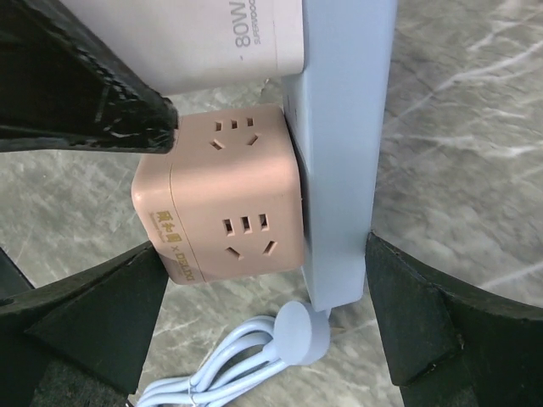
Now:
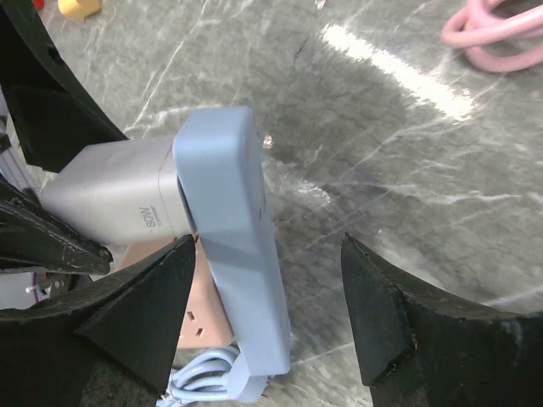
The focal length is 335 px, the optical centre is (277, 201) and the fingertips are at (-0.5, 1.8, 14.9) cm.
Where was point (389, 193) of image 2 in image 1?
[440, 147]
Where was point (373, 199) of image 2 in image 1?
[420, 154]
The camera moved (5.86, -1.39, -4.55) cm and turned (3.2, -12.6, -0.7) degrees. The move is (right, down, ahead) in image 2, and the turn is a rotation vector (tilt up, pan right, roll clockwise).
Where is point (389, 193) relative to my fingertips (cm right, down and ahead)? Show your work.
Same point in image 1: (440, 147)
Lens distortion: small
Corrected for the turn = (440, 147) rotated by (-3.2, 12.6, 0.7) degrees = (543, 162)
Shift in x = 543 - 389 = 154 px
Pixels from centre = 543 - 277 = 266 px
Depth = (focal length * move right - pixels from centre * move ahead) / shift = (335 * 5.86 - 266 * (-4.55)) / 154 = (1963.1 - (-1210.3)) / 154 = 3173.4 / 154 = 20.6 cm
Right of the camera = (x - centre x) * depth / focal length = (389 - 277) * 20.6 / 335 = 6.9 cm
Down from the camera = (y - centre y) * depth / focal length = (193 - 201) * 20.6 / 335 = -0.5 cm
Offset = (right, down, depth) - fingertips = (6.9, -0.5, 20.6) - (-0.5, 1.8, 14.9) = (7.4, -2.3, 5.7) cm
Would closing now pinch that exact spot? no
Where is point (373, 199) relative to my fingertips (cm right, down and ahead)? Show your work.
Same point in image 1: (420, 154)
Lens distortion: small
Corrected for the turn = (420, 154) rotated by (-3.2, 12.6, 0.7) degrees = (517, 171)
Shift in x = 517 - 373 = 144 px
Pixels from centre = 517 - 277 = 240 px
Depth = (focal length * move right - pixels from centre * move ahead) / shift = (335 * 5.86 - 240 * (-4.55)) / 144 = (1963.1 - (-1092)) / 144 = 3055.1 / 144 = 21.2 cm
Right of the camera = (x - centre x) * depth / focal length = (373 - 277) * 21.2 / 335 = 6.1 cm
Down from the camera = (y - centre y) * depth / focal length = (199 - 201) * 21.2 / 335 = -0.1 cm
Offset = (right, down, depth) - fingertips = (6.1, -0.1, 21.2) - (-0.5, 1.8, 14.9) = (6.6, -1.9, 6.3) cm
Would closing now pinch that exact spot? no
